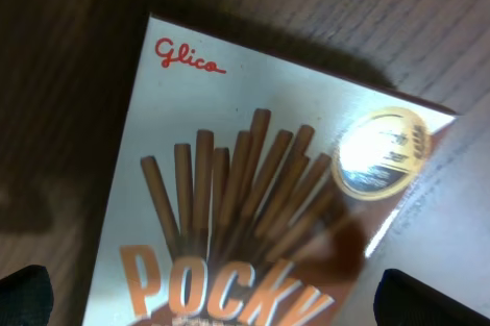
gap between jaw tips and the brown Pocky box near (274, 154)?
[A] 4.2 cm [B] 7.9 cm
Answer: [A]
